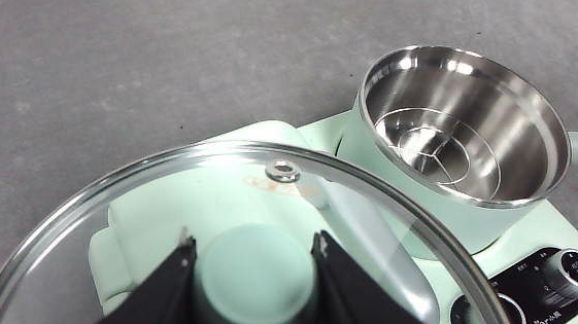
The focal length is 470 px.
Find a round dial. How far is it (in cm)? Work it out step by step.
Position in the image: (561, 268)
Endpoints: (561, 250), (561, 294)
Span in the image = 294 - 250 = 44 px
True span ≈ 3.3 cm
Depth = focal length × true span / span in the image = 470 × 3.3 / 44 = 35.2 cm
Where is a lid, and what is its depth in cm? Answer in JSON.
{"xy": [253, 202], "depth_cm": 18.0}
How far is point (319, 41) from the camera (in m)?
0.612
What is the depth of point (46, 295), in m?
0.153
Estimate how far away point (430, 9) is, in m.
0.689
